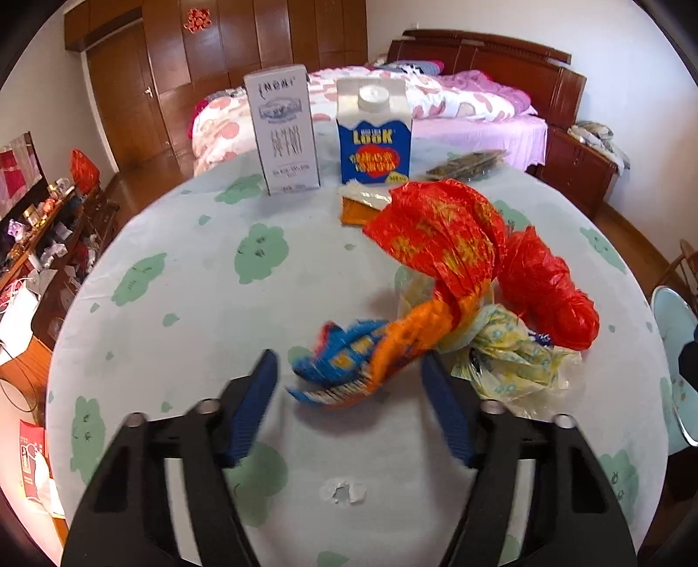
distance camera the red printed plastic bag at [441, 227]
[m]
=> 0.111
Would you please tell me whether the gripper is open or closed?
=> The gripper is open.
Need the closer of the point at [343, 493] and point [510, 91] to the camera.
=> point at [343, 493]
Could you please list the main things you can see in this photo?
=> I can see a round table with cartons and crumpled colourful packaging on it, a black gripper, a bed, wooden furniture and a door.
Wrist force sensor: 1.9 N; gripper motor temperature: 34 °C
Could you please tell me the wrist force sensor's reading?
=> It reads 1.9 N.
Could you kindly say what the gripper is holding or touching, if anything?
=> It doesn't appear to be holding anything.
